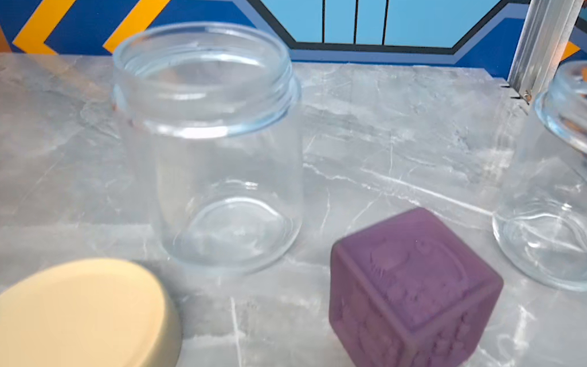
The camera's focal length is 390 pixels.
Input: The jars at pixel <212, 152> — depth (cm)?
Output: 18.0 cm from the camera.
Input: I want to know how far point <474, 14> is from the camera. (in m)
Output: The depth is 0.444 m.
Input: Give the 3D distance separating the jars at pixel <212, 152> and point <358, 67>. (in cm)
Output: ~31.5 cm
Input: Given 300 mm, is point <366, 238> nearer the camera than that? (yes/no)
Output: Yes
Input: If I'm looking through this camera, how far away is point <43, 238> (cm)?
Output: Estimated at 25.9 cm.
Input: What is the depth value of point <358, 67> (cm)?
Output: Close to 45.2 cm.
